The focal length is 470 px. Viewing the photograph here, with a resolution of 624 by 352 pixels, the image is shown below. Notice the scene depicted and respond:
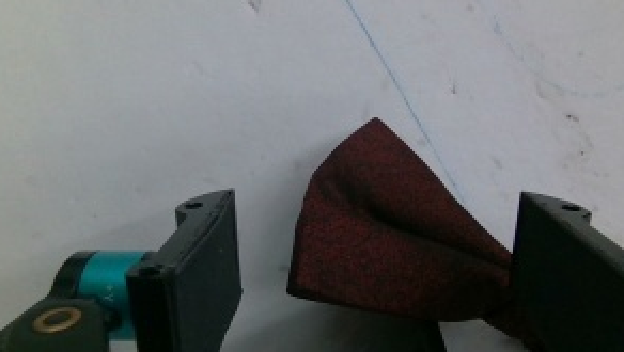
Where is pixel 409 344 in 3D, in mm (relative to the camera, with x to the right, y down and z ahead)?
(27, 47, 125)

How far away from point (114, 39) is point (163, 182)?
4.9cm

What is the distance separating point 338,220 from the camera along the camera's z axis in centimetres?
8.6

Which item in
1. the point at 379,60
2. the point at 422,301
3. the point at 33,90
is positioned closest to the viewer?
the point at 422,301

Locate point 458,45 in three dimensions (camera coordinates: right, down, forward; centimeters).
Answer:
(5.4, -4.8, 17.2)

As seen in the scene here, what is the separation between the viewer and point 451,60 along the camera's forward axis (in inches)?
6.62

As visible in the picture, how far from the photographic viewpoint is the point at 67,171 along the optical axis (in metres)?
0.125

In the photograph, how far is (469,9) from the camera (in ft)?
0.591

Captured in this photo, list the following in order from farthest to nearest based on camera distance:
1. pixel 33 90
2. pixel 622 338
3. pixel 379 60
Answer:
pixel 379 60 → pixel 33 90 → pixel 622 338

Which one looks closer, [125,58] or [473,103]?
[125,58]

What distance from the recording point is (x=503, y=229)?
0.474 ft

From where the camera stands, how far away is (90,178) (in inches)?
4.96

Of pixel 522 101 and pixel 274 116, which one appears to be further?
pixel 522 101

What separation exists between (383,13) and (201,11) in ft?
0.209

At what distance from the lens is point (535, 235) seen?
88mm

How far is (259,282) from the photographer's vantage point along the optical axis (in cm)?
12.4

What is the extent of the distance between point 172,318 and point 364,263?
0.035 metres

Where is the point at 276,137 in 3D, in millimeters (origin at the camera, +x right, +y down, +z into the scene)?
(-10, -11, 142)

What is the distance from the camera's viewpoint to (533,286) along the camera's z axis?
8.8 cm

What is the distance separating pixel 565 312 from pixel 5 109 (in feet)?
0.467

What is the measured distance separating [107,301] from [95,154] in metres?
0.065

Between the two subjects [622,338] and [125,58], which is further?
[125,58]
